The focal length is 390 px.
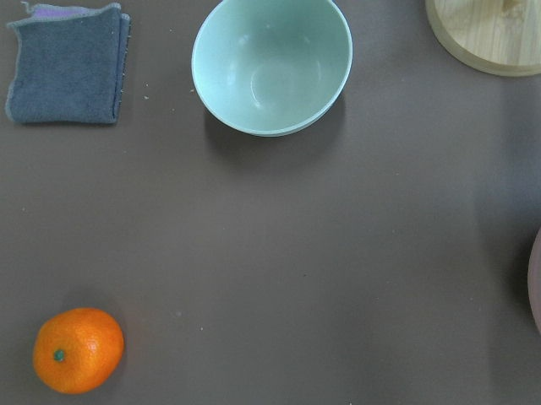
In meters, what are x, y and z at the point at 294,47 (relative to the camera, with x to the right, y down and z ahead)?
(0.022, -0.144, 0.366)

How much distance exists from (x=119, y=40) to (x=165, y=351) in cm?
31.7

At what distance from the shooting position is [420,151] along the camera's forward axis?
0.35 metres

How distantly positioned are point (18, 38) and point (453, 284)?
19.98 inches

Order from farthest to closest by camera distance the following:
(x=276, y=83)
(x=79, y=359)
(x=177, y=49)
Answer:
(x=177, y=49), (x=276, y=83), (x=79, y=359)

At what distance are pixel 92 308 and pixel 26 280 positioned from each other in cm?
9.3

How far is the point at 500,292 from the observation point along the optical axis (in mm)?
323

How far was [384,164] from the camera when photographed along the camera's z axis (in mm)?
353

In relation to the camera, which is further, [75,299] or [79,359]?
[75,299]

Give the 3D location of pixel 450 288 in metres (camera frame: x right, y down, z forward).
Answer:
(0.152, 0.074, 0.330)

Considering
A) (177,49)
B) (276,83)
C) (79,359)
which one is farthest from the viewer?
(177,49)

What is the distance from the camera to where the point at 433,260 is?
33.6 centimetres

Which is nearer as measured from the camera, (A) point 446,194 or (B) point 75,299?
(A) point 446,194

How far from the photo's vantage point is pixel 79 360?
32.3 cm

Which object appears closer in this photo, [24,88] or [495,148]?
[495,148]

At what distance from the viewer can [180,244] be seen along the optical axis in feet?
1.24

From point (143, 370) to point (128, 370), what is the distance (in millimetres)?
15

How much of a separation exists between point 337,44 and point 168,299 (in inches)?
10.88

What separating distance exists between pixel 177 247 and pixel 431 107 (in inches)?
10.60

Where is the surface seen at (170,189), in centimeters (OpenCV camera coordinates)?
(-10.0, -1.2, 38.5)

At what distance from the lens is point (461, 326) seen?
32.6cm

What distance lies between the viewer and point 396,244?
0.34 metres

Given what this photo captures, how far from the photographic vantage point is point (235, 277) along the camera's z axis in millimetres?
364
